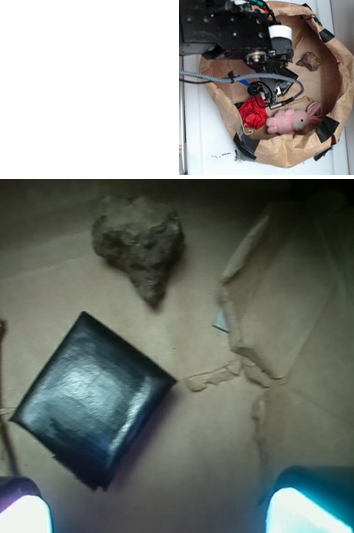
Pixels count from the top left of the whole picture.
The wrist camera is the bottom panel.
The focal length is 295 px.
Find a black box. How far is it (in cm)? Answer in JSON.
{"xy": [93, 399], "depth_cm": 10.0}
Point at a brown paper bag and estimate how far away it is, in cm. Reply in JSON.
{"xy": [321, 381], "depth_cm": 12.1}
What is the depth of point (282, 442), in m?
0.12
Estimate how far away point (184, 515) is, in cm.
11.8
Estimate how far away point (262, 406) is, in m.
0.12
